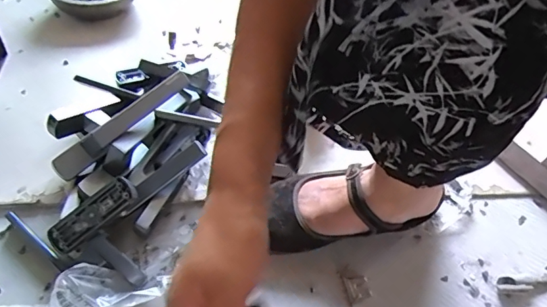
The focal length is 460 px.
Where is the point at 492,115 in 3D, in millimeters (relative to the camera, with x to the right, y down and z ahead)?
(135, -23, 284)

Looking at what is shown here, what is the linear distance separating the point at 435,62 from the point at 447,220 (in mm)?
335

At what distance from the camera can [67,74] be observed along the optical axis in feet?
2.459

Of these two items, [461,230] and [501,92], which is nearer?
[501,92]

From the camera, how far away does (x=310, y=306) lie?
48.6 cm

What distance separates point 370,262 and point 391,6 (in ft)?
1.109

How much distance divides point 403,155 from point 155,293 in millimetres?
279

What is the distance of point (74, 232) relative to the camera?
18.99 inches

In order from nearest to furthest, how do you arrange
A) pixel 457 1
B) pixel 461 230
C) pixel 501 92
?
pixel 457 1, pixel 501 92, pixel 461 230

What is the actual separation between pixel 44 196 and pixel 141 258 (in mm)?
154

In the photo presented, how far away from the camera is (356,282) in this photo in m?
0.505

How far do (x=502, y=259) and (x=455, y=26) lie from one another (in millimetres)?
387

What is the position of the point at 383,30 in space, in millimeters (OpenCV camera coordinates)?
(68, -76, 286)

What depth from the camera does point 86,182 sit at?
20.63 inches

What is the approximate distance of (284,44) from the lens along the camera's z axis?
321 millimetres

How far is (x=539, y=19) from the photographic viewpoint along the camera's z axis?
0.218 meters

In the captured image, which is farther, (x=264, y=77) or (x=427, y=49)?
(x=264, y=77)

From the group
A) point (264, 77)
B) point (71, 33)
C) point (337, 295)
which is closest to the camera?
point (264, 77)

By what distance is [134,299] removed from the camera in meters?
0.457

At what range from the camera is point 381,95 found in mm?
349

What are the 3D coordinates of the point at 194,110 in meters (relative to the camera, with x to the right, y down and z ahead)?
(-0.113, -0.061, 0.658)

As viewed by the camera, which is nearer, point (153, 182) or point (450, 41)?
point (450, 41)

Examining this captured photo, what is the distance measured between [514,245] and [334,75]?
35.4 centimetres
